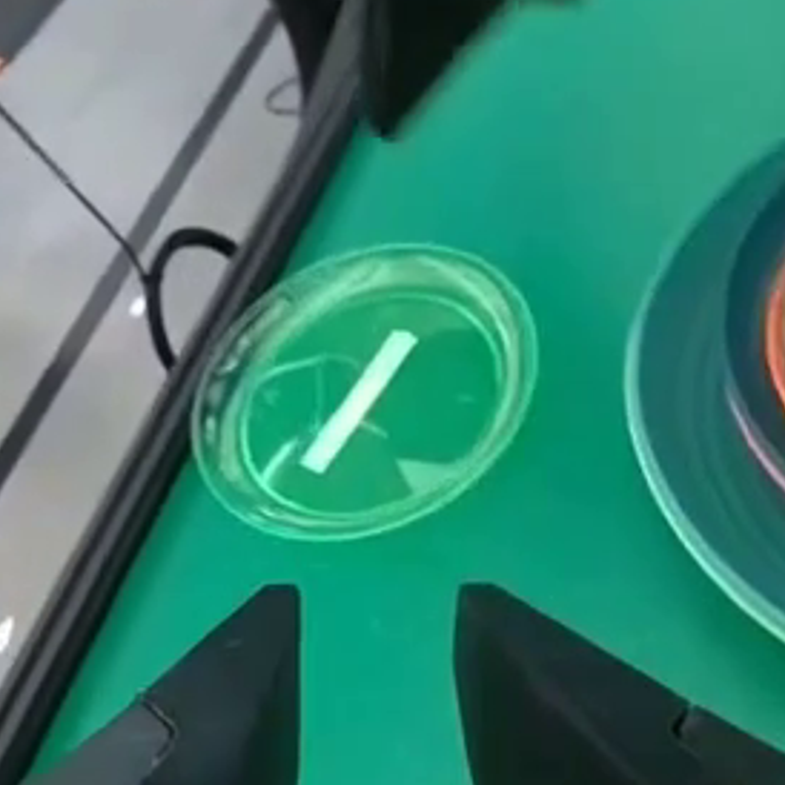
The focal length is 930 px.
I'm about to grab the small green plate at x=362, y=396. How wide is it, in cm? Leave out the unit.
15.7

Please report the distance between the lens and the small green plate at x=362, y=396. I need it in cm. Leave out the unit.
41.2

